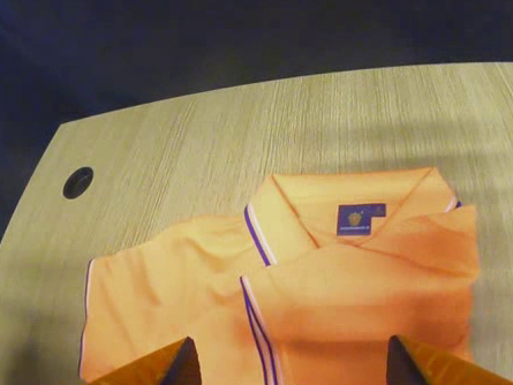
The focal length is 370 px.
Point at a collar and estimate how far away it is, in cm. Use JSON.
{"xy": [298, 201], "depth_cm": 32.1}
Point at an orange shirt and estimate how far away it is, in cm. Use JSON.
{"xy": [308, 293], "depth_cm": 25.8}
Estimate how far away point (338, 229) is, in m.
0.295
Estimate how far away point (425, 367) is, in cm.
11.3
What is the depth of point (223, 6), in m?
0.321
